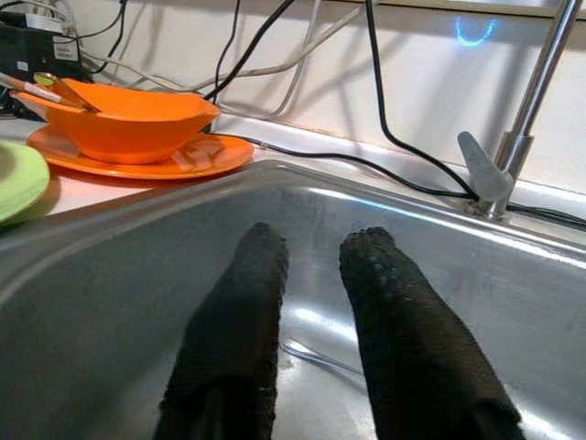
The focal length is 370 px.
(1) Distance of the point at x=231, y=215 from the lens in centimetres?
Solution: approximately 36.9 cm
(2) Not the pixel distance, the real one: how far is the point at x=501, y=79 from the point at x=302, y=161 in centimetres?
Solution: approximately 25.1 cm
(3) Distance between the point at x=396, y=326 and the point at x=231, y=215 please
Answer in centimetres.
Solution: approximately 31.4 cm
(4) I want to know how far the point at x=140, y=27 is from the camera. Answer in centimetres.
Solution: approximately 61.5 cm
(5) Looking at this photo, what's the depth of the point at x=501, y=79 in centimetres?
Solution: approximately 40.1 cm
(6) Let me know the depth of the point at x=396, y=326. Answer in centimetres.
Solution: approximately 6.6 cm
